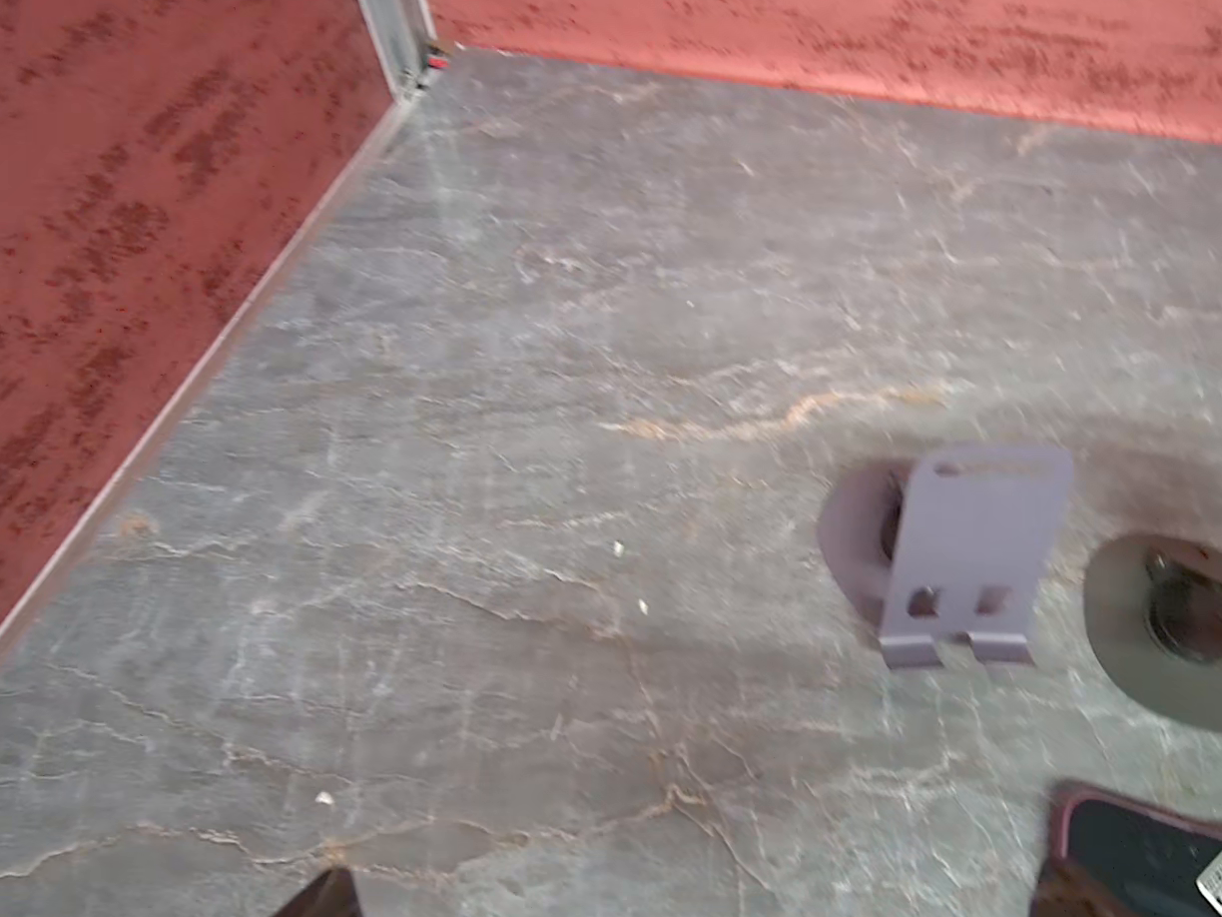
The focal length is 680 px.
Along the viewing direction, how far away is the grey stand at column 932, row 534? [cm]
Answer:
24.4 cm
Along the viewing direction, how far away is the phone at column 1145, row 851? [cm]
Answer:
23.5 cm
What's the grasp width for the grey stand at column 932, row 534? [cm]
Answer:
8.9 cm
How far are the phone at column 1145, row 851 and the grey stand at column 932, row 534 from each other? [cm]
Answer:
12.6 cm
